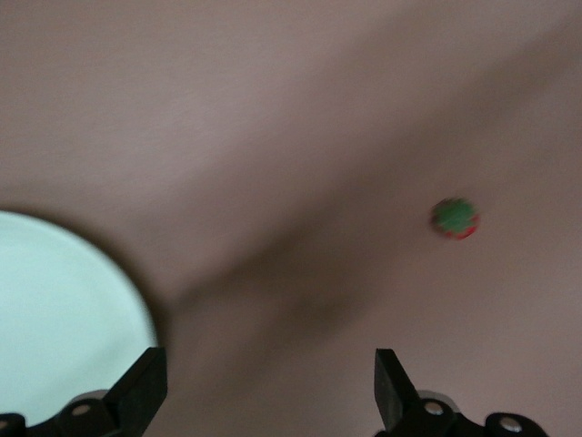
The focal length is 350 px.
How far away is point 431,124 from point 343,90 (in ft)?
0.245

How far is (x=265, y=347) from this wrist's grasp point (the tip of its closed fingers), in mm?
121

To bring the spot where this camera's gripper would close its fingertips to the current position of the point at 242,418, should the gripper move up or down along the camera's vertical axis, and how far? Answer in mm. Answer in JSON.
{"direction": "down", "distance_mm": 98}

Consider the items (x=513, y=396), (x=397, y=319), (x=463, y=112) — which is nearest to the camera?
(x=463, y=112)

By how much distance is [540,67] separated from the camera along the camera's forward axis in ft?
0.910

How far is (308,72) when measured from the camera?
0.248 metres

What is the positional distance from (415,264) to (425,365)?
9.4cm

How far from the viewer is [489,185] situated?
0.288 metres

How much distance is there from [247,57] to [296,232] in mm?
128

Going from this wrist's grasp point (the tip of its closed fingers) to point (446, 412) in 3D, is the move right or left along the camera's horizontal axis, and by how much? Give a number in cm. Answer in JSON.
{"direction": "right", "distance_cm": 5.4}

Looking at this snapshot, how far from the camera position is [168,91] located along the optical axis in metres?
0.235

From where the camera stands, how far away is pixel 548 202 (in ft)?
0.984

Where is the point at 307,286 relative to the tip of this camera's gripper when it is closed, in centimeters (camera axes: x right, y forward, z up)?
(2.1, 11.2, 1.2)

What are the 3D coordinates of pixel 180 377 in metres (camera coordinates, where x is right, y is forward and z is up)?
(-0.088, 0.271, -0.120)

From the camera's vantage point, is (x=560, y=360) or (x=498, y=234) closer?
(x=498, y=234)

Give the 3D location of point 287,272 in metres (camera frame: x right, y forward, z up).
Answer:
(-0.005, 0.271, -0.038)

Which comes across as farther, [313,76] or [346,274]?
[346,274]

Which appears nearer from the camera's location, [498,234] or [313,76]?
[313,76]

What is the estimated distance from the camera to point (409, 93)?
0.263 metres

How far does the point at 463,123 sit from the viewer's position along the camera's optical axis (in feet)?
0.900

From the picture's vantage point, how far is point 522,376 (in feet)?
1.074

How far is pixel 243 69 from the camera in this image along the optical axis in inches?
9.48

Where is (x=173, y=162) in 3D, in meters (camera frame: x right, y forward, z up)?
(-0.084, 0.244, 0.042)

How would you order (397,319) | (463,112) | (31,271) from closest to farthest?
(31,271) → (463,112) → (397,319)

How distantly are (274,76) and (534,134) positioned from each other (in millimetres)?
217

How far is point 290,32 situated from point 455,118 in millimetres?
141

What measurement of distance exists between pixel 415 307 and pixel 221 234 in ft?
0.561
